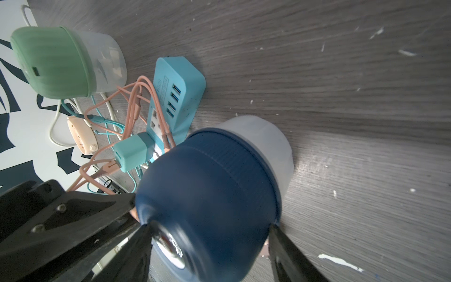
How much should the hand move in the plane normal to the approach direction to point right at the teal USB hub at (180, 83)?
0.038 meters to the left and 0.066 meters up, then it's aligned.
Is the mint green grinder at (53, 63) higher or lower than the gripper's aim point in the wrist camera, and by what distance?
A correction of 0.083 meters up.
Distance of the teal USB hub at (180, 83) from the lens?
About 0.158 meters.
What's the horizontal offset of the mint green grinder at (53, 63) from the tool tip in this view?
About 0.202 meters to the left, I think.
What depth would a depth sensor at the camera report for the mint green grinder at (53, 63)?
Close to 0.193 meters.
